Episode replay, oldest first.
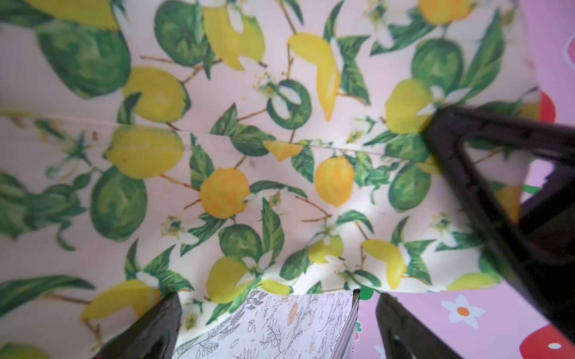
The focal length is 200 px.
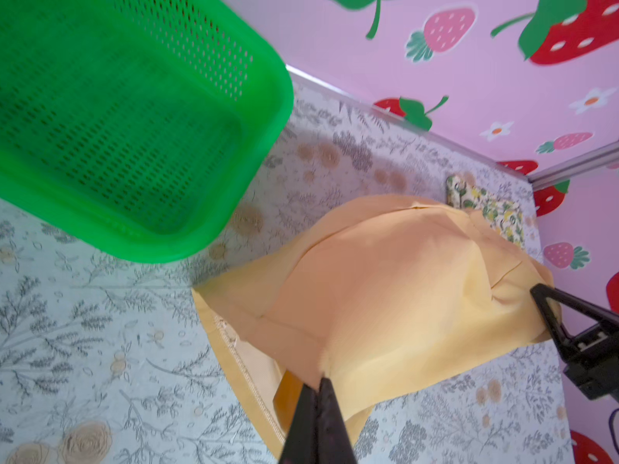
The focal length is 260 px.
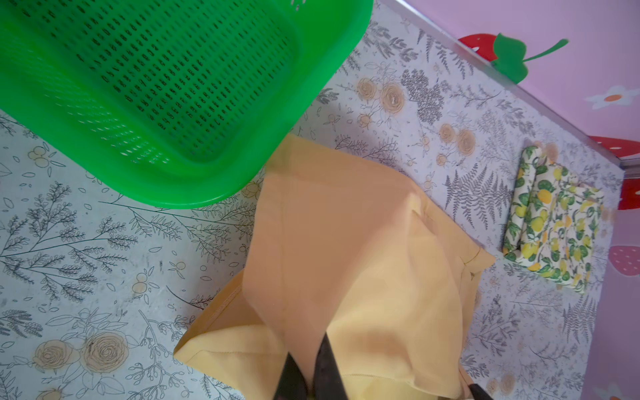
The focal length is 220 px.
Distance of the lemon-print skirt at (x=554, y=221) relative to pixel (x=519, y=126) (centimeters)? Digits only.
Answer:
16.5
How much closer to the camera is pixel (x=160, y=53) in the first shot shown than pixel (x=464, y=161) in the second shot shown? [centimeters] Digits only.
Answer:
49.8
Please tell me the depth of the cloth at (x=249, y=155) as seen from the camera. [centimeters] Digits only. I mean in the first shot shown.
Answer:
9.5
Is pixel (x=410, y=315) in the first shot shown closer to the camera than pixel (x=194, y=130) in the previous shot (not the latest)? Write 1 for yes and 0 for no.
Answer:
1
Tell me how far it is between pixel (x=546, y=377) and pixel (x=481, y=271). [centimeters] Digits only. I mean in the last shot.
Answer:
28.2
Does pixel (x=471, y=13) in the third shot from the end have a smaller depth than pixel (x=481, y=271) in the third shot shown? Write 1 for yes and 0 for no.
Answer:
1
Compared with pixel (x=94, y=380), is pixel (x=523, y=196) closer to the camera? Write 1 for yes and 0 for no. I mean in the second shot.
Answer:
0
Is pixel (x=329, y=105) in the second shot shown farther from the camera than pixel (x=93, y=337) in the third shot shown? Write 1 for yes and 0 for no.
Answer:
1
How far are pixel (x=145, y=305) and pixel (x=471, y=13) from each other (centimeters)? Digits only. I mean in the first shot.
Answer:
16.5
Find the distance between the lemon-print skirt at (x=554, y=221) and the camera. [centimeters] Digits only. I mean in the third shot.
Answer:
38.5
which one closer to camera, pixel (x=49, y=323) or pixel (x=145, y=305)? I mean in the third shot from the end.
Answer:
pixel (x=49, y=323)
